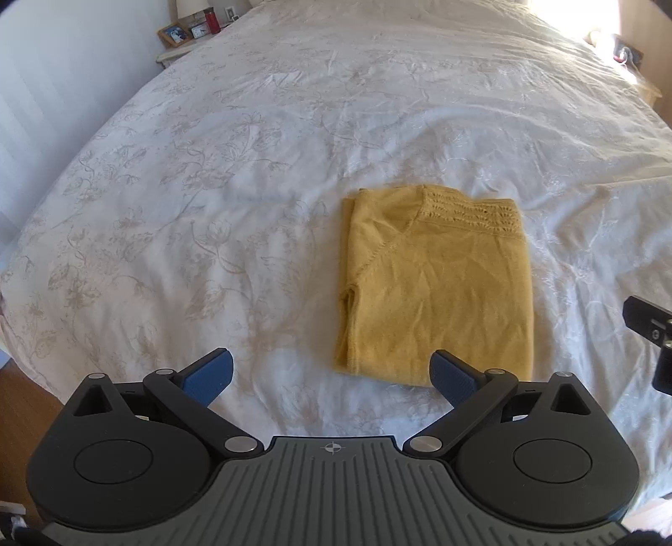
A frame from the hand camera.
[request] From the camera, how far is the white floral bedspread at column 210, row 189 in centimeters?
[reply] Maybe 45.8 cm.
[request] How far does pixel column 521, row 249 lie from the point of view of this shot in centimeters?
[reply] About 30.3 cm from the camera.
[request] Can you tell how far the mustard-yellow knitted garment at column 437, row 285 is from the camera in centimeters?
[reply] 30.3 cm from the camera.
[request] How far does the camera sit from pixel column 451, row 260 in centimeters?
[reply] The camera is 31.4 cm from pixel column 451, row 260.
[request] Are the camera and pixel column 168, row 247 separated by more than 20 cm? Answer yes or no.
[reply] Yes.
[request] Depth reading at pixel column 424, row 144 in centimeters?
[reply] About 44.8 cm.
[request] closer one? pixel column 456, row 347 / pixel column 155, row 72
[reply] Pixel column 456, row 347 is closer to the camera.
